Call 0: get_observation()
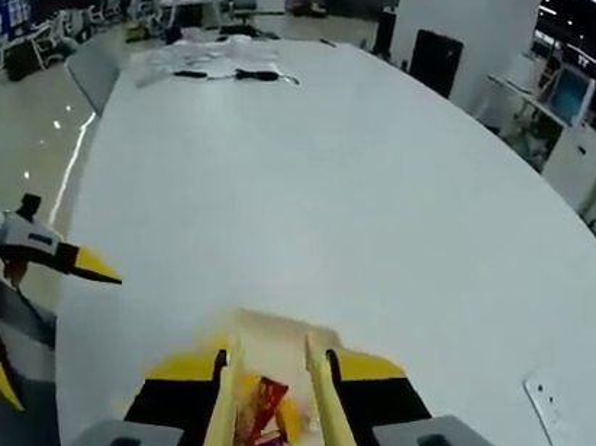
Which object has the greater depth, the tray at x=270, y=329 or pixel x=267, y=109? Pixel x=267, y=109
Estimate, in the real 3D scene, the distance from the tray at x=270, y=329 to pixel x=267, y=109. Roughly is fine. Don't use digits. Fifty-nine centimetres
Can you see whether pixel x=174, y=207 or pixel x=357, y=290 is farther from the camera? Pixel x=174, y=207
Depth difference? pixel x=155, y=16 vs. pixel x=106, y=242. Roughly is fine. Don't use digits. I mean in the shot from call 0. Three hundred sixty-one centimetres
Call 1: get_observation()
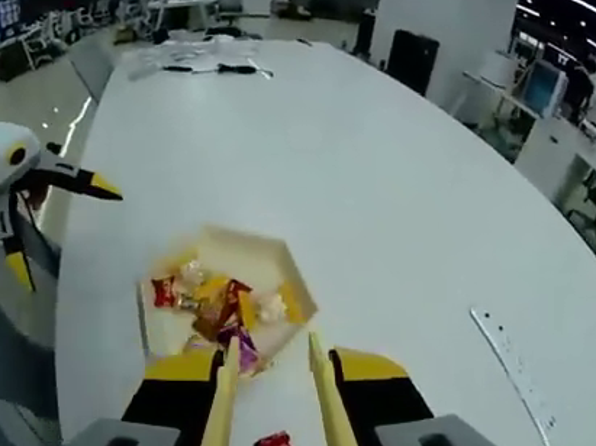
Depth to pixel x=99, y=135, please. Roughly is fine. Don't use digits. Sixty-two centimetres
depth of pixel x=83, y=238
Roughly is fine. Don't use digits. Forty centimetres
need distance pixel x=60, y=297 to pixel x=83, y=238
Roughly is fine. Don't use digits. Eleven centimetres
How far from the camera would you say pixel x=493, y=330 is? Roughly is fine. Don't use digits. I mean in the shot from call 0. Thirty-seven centimetres
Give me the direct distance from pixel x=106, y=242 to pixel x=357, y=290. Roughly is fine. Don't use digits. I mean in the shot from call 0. Thirty-seven centimetres
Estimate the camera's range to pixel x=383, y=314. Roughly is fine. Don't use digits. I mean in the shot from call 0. Thirty-eight centimetres
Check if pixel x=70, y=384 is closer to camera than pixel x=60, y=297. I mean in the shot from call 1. Yes
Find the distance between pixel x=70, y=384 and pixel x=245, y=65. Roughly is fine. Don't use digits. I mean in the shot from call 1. One hundred eleven centimetres
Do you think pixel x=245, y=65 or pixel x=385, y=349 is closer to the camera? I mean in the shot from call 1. Pixel x=385, y=349
